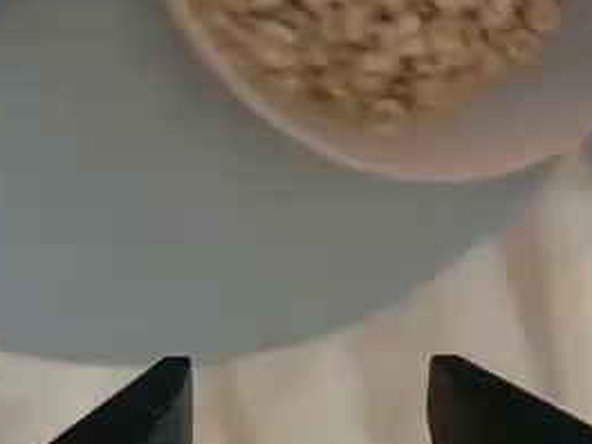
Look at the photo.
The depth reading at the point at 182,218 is 25.5cm.
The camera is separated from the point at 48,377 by 25.0cm.
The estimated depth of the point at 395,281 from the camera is 28.7cm.
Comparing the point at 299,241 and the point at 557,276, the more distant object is the point at 557,276.
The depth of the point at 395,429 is 30.2cm.
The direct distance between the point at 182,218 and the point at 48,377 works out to 7.4cm.
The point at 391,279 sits 28.7cm from the camera.
